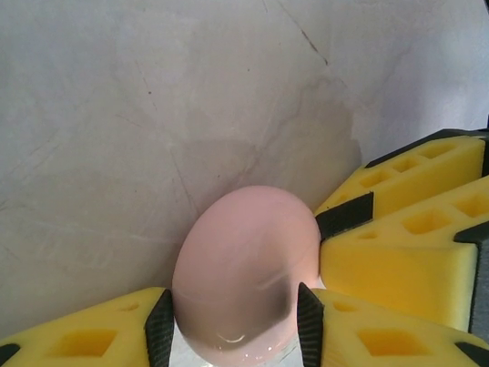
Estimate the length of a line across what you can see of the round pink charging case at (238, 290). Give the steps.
True size ≈ 4.8 cm
Endpoints: (203, 357), (291, 193)
Apparent size = √((291 - 203)² + (357 - 193)²) = 186 px
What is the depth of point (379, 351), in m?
0.067
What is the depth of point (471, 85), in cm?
21.0
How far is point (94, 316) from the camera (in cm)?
7.1
